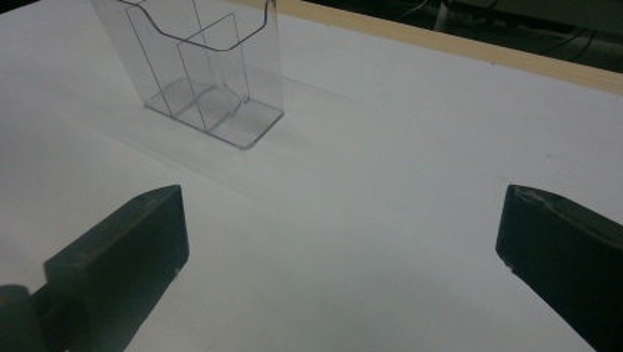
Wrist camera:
| pixel column 566, row 264 camera depth (millimetres) | 69 |
| pixel column 420, row 200 depth estimate (millimetres) | 228 |
| viewer distance to pixel column 353, row 154 (millimetres) | 257 |
| which farther pixel column 109, row 170 or pixel column 65, row 87 | pixel column 65, row 87 |
